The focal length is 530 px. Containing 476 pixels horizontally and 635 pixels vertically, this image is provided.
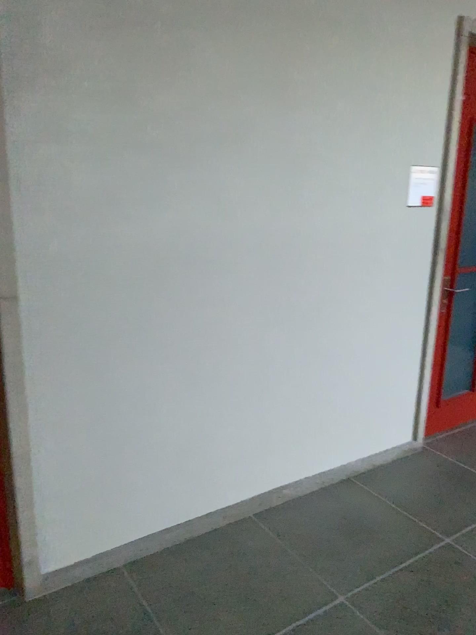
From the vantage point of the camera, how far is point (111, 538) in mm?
2250

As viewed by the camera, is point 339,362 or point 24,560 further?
point 339,362

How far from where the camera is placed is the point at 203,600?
2070 mm

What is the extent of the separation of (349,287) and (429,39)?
1.32 metres

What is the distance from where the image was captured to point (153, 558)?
2289mm

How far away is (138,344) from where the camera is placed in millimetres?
2141

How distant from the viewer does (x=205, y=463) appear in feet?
8.11

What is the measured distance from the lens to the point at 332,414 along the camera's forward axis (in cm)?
288

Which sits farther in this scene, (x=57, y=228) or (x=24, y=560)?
(x=24, y=560)

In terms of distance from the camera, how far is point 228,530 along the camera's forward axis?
248 centimetres

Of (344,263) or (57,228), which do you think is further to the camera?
(344,263)

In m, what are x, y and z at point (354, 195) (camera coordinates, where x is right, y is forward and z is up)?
(0.59, 2.63, 0.57)

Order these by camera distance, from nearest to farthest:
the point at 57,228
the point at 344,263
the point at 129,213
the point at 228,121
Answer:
1. the point at 57,228
2. the point at 129,213
3. the point at 228,121
4. the point at 344,263

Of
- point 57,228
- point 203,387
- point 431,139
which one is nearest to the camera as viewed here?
point 57,228

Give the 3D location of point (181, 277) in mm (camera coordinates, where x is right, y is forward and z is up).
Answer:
(-233, 2189, 136)

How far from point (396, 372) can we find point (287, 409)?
823mm

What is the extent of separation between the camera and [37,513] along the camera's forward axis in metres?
2.05

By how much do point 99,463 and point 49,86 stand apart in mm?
1430

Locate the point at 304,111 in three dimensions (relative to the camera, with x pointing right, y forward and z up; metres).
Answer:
(0.30, 2.35, 0.89)

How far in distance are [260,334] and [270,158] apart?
2.63 ft

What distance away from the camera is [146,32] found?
1891mm

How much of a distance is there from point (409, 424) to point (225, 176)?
2.02 metres

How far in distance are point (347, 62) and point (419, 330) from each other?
1560 millimetres
